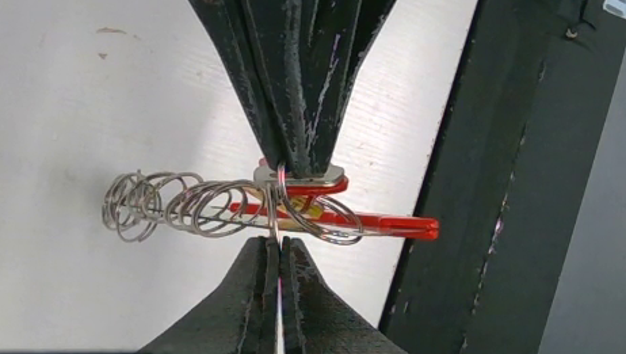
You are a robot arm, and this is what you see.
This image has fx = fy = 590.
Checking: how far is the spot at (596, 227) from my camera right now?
Somewhere near 47.6cm.
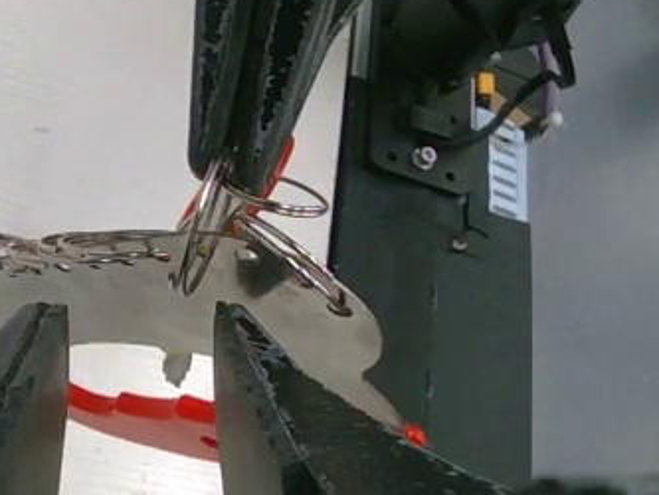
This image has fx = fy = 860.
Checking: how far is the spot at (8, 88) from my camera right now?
Somewhere near 42.1cm.
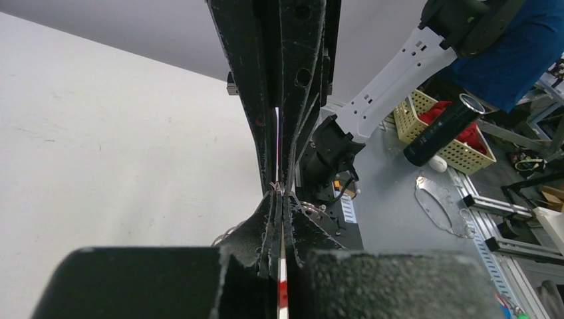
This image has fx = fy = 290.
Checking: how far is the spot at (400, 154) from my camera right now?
Somewhere near 81.2cm.
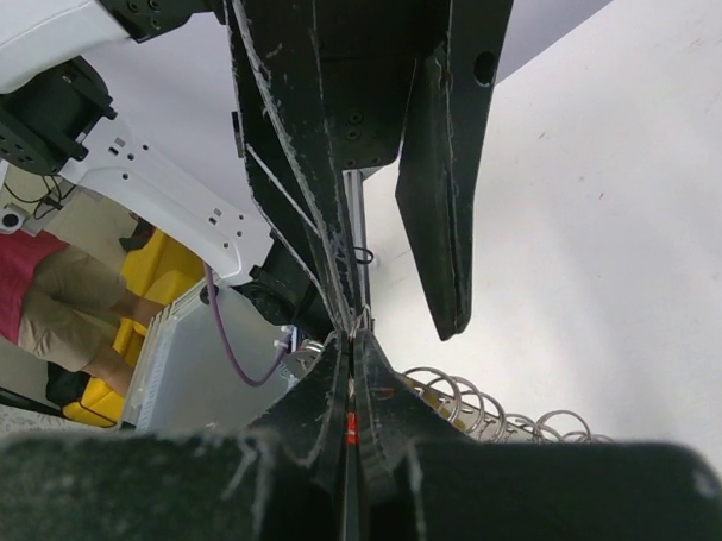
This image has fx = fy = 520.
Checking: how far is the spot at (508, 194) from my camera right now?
Somewhere near 55.9cm.
